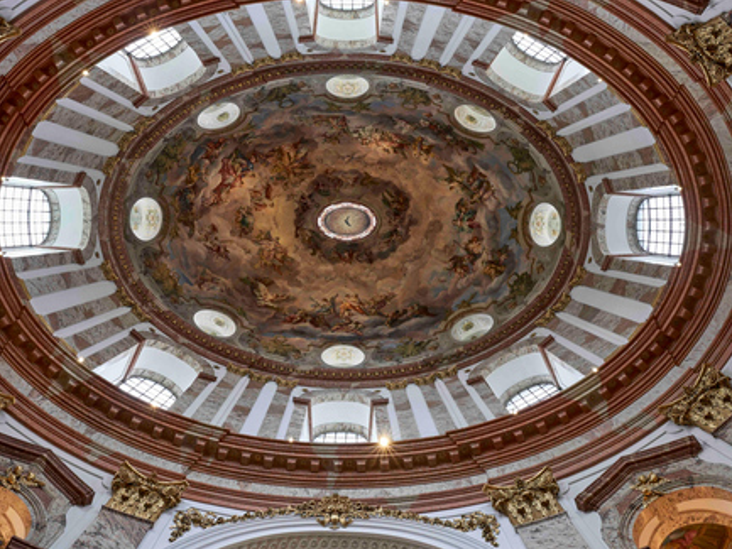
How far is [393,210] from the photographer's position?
89.7ft

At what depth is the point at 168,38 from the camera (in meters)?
19.1

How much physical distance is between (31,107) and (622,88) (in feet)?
44.7

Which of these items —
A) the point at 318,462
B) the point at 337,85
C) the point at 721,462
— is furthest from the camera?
the point at 337,85

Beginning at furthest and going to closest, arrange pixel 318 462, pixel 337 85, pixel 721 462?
pixel 337 85 → pixel 318 462 → pixel 721 462

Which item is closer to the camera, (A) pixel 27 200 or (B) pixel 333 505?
(B) pixel 333 505

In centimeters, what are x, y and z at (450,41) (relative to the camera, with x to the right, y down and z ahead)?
(226, -626, 1843)

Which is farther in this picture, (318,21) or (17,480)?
(318,21)

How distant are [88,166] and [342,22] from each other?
877 centimetres

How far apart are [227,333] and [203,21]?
38.1 ft

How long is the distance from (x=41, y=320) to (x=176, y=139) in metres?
7.90

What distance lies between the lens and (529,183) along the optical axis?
78.9 ft

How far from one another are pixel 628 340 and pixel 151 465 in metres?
12.5

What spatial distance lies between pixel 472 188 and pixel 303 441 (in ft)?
37.9

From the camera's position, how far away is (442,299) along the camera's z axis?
1042 inches

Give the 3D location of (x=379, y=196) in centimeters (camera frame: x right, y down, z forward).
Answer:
(52, -307, 2729)

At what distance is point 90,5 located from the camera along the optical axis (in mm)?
14537

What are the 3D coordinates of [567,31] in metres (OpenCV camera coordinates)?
(4.47, -5.43, 15.34)

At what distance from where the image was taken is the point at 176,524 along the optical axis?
15.7m

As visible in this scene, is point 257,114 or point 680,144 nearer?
point 680,144

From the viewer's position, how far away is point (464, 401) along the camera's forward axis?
22.0 m

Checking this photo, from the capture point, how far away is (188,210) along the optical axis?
83.3ft

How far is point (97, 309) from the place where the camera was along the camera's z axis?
21752mm
